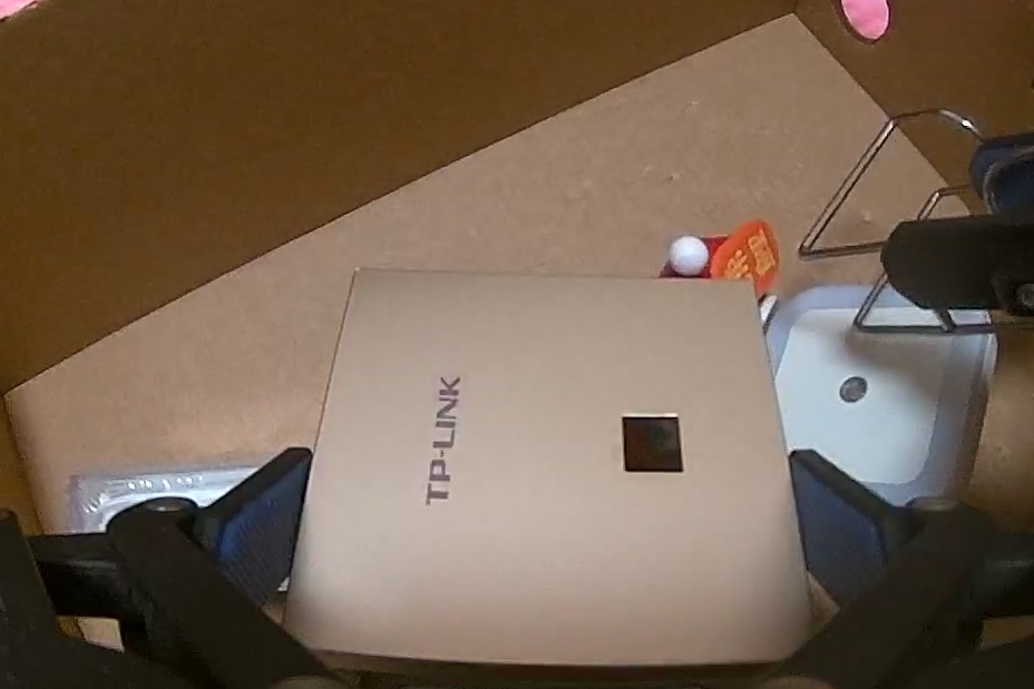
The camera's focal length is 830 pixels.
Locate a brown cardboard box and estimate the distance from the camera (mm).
(376, 0), 202 mm

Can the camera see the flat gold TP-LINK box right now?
Yes.

